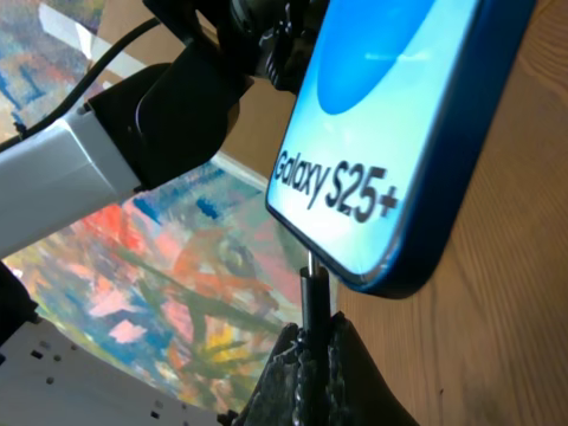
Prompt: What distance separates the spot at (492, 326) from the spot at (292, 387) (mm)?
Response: Around 349 mm.

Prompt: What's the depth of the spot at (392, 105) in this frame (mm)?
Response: Its depth is about 59 mm.

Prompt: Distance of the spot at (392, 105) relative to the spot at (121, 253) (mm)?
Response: Best guess: 1108 mm.

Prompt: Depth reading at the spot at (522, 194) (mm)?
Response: 401 mm from the camera.

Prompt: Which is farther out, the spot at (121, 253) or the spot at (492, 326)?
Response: The spot at (121, 253) is farther.

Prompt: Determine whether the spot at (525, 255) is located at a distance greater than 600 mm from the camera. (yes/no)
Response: No.

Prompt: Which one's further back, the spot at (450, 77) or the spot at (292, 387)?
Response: Probably the spot at (292, 387).

